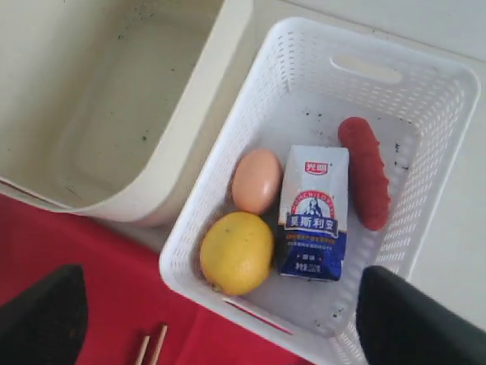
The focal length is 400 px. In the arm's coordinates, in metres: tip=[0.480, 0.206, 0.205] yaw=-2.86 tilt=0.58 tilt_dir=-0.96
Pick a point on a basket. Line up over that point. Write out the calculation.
Basket: at (318, 74)
Going straight down, the gripper lands at: (271, 273)
Gap right in the picture: about 0.041 m
Gap up in the picture: about 0.165 m
Picture right, in the arm's axes = (cos(yaw), sin(yaw)) = (cos(-2.86), sin(-2.86)) = (-0.961, -0.278)
Picture up, in the arm's axes = (-sin(yaw), cos(yaw)) = (0.278, -0.961)
Move = gap right * picture right + gap up * picture up = 0.041 * (-0.961, -0.278) + 0.165 * (0.278, -0.961) = (0.006, -0.170) m
New position = tip + move = (0.480, 0.206) + (0.006, -0.170) = (0.486, 0.036) m
Distance to move = sqrt(0.006^2 + (-0.170)^2) = 0.170 m
Lined up before the move (within 0.02 m)? 0.170 >= 0.02, so no
